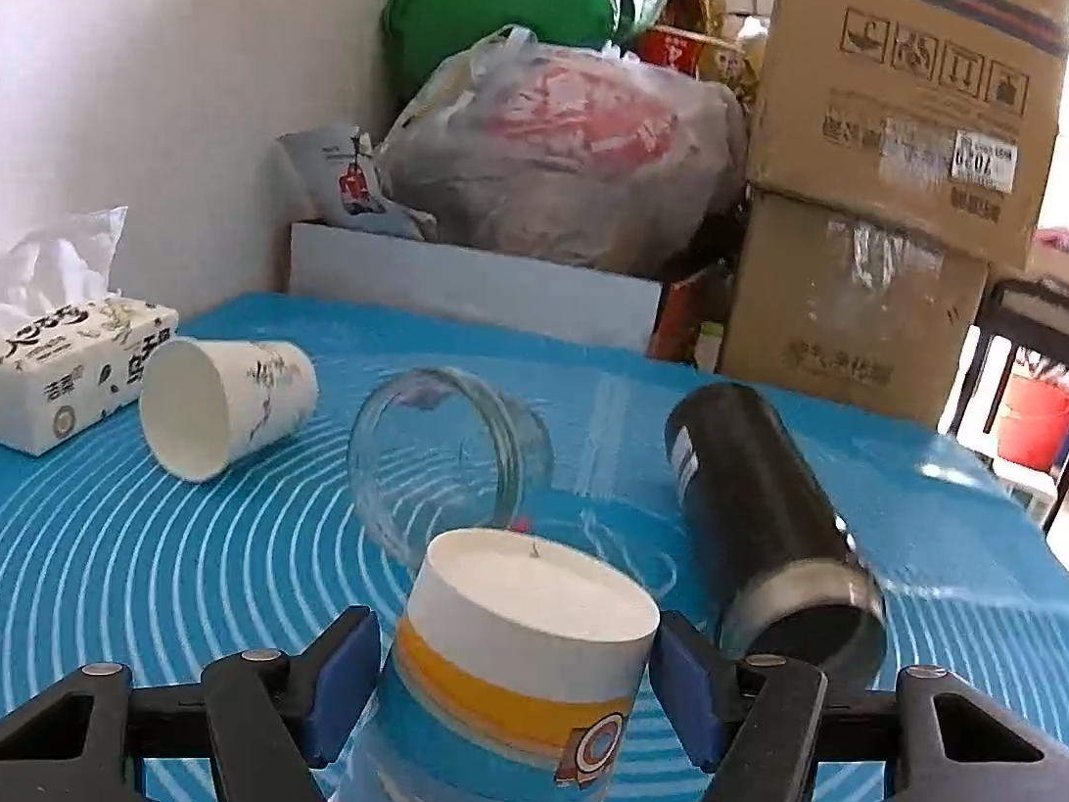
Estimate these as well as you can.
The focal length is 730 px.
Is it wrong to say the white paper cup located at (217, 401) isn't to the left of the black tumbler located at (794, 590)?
yes
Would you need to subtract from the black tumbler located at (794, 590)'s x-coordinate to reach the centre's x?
yes
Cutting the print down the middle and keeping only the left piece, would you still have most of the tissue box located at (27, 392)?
yes
